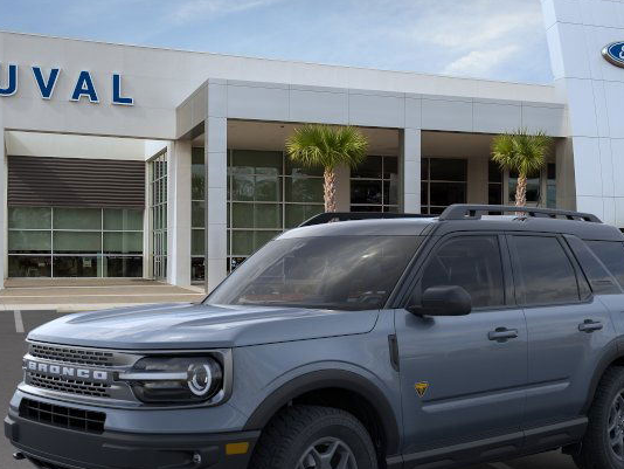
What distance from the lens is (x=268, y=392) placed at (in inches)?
169

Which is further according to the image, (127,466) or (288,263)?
(288,263)

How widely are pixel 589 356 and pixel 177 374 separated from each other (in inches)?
120

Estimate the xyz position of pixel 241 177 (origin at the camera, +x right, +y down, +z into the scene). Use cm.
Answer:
(-302, -245, 3850)

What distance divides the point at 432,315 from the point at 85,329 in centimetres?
188

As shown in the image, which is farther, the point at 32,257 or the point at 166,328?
the point at 32,257

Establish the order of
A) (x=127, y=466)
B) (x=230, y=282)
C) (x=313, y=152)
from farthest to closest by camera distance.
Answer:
1. (x=313, y=152)
2. (x=230, y=282)
3. (x=127, y=466)

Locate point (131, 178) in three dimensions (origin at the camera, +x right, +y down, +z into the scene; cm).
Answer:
(-845, -261, 4230)

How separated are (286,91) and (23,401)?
84.9 feet

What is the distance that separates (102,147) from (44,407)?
38.4m

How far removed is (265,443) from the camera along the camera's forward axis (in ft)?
14.3

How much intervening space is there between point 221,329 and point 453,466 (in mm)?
1713

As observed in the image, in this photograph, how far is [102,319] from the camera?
16.5 ft

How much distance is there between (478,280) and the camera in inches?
217

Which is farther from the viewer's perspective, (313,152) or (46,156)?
(46,156)

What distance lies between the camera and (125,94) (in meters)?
33.5

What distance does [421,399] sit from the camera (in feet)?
16.1

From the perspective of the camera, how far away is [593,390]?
5954mm

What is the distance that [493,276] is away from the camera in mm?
5593

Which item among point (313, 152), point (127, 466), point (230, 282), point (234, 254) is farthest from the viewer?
point (234, 254)

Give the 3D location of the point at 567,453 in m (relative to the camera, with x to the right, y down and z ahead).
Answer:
(1.82, 1.56, 6.20)

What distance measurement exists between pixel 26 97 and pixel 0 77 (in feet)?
3.44

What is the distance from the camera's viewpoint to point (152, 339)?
432 centimetres
